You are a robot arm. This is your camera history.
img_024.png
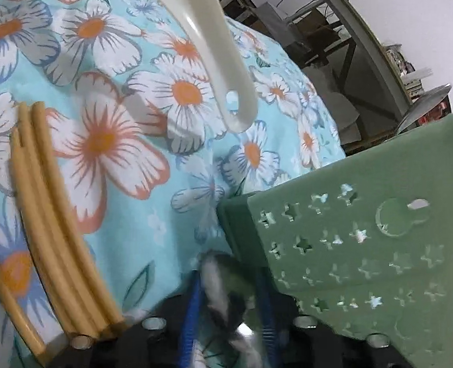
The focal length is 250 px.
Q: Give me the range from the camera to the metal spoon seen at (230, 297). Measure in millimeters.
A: Looking through the camera, the metal spoon seen at (230, 297) is about 134 mm away.
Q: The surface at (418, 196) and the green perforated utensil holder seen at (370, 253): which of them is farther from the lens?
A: Of the surface at (418, 196) and the green perforated utensil holder seen at (370, 253), the more distant from the viewpoint is the green perforated utensil holder seen at (370, 253).
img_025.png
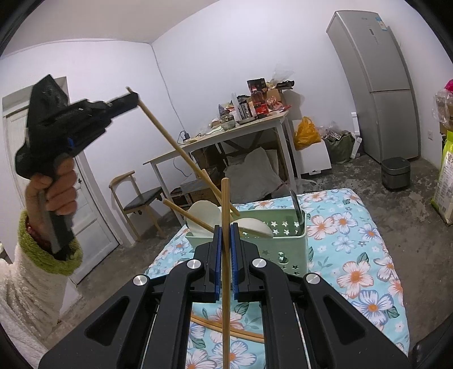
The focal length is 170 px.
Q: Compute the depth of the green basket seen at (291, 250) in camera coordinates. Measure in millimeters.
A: Along the camera's viewing axis, the green basket seen at (291, 250) is 195 mm out.
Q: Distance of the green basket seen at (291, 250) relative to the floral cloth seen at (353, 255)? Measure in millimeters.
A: A straight line from the floral cloth seen at (353, 255) to the green basket seen at (291, 250) would be 160 mm long.
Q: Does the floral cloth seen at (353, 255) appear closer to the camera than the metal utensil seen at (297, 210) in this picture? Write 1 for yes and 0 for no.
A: 0
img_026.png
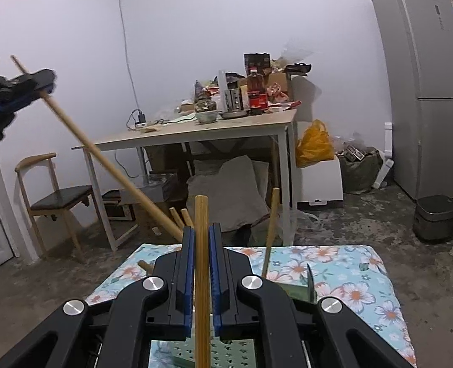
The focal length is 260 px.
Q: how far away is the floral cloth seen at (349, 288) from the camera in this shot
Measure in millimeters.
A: The camera's distance to the floral cloth seen at (349, 288) comes out to 384 mm.
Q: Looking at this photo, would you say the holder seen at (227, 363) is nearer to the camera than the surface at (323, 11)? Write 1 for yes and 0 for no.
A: 1
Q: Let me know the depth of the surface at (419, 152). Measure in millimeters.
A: The surface at (419, 152) has a depth from the camera of 1428 mm.
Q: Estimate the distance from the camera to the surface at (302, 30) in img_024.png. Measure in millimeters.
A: Seen from the camera, the surface at (302, 30) in img_024.png lies at a depth of 1503 mm.
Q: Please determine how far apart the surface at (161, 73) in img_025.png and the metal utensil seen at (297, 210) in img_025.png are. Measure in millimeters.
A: The vector from the surface at (161, 73) in img_025.png to the metal utensil seen at (297, 210) in img_025.png has a length of 3122 mm.
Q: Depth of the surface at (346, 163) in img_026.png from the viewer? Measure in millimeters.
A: From the look of it, the surface at (346, 163) in img_026.png is 1820 mm from the camera.
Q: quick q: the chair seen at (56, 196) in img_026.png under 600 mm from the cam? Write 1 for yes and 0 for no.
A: 0
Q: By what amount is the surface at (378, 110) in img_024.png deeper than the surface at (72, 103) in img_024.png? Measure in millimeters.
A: Behind the surface at (72, 103) in img_024.png, at a greater camera distance, sits the surface at (378, 110) in img_024.png, by 1381 mm.
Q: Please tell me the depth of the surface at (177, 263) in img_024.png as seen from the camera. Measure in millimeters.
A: The distance from the camera to the surface at (177, 263) in img_024.png is 123 mm.
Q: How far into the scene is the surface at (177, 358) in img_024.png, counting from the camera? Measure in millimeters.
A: The surface at (177, 358) in img_024.png has a depth from the camera of 61 mm.
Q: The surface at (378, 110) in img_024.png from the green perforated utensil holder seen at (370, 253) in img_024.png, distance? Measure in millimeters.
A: A string stretched from the surface at (378, 110) in img_024.png to the green perforated utensil holder seen at (370, 253) in img_024.png would measure 1820 mm.
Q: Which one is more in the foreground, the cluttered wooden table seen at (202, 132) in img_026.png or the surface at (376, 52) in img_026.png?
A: Of the cluttered wooden table seen at (202, 132) in img_026.png and the surface at (376, 52) in img_026.png, the one in front from the camera's view is the cluttered wooden table seen at (202, 132) in img_026.png.
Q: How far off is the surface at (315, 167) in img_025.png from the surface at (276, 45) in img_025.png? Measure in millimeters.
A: From the surface at (276, 45) in img_025.png to the surface at (315, 167) in img_025.png it is 1610 mm.
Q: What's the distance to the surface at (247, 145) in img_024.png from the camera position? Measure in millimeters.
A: The surface at (247, 145) in img_024.png lies at roughly 202 mm from the camera.
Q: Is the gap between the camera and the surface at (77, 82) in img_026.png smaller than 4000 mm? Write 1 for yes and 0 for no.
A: 1
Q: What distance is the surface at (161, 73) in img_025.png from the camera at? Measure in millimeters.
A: The surface at (161, 73) in img_025.png has a depth from the camera of 2345 mm.
